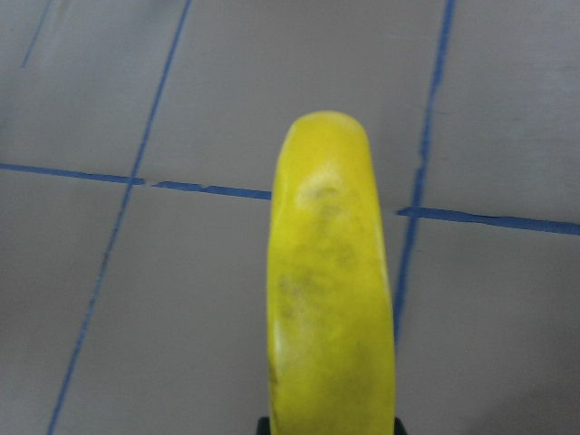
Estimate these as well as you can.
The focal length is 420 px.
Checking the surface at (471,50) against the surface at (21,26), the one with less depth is the surface at (471,50).
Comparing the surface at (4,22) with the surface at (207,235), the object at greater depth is the surface at (4,22).
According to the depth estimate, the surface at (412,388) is 14.5 inches from the camera.
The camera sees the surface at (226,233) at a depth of 19.8 inches.
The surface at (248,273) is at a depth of 18.6 inches.
